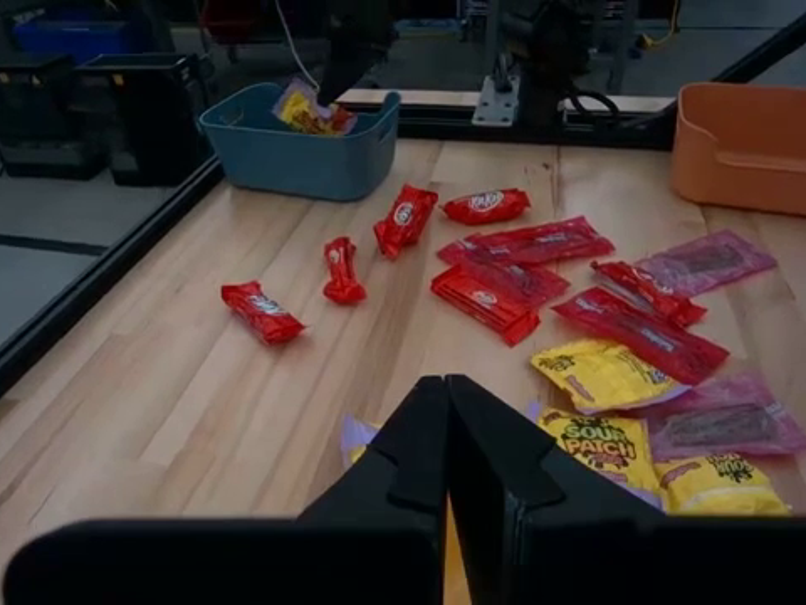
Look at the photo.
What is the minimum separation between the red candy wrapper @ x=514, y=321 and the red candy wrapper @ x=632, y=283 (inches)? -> approximately 3.0 inches
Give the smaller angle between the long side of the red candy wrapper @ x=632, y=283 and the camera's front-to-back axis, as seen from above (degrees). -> approximately 40°
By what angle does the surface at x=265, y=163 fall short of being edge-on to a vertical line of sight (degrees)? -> approximately 7°
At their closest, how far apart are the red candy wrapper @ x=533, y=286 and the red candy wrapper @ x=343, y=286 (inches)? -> approximately 3.5 inches
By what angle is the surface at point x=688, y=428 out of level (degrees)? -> approximately 2°
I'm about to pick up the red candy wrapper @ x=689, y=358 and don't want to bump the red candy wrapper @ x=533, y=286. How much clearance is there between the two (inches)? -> approximately 0.6 inches
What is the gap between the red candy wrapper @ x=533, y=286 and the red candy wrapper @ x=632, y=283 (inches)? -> approximately 1.1 inches
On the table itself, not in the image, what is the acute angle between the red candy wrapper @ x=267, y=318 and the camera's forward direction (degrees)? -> approximately 39°
